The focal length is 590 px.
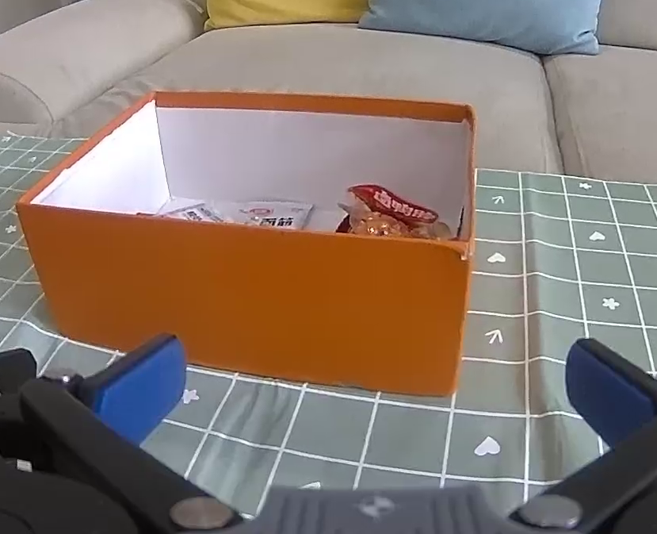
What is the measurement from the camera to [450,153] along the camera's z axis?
0.488m

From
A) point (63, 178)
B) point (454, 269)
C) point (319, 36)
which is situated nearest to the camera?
point (454, 269)

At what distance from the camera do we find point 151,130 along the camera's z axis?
0.527m

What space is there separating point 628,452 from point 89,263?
1.158ft

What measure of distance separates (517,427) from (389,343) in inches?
3.74

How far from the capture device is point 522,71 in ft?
2.804

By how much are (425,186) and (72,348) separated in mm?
321

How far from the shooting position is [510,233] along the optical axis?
0.510 metres

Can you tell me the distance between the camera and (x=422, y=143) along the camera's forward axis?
48.9 cm

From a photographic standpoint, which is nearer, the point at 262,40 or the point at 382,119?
the point at 382,119

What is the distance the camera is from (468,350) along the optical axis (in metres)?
0.399

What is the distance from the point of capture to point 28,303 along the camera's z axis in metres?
0.453

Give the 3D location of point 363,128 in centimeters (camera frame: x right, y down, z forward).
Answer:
(2.9, -11.7, 49.4)

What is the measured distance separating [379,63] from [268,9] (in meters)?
0.373

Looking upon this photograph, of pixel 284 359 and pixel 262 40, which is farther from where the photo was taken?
pixel 262 40

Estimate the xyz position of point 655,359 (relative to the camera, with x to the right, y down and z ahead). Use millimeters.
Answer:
(228, 71, 372)

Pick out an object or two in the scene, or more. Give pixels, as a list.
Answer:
- white packet (259,211)

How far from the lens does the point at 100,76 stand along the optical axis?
932 mm
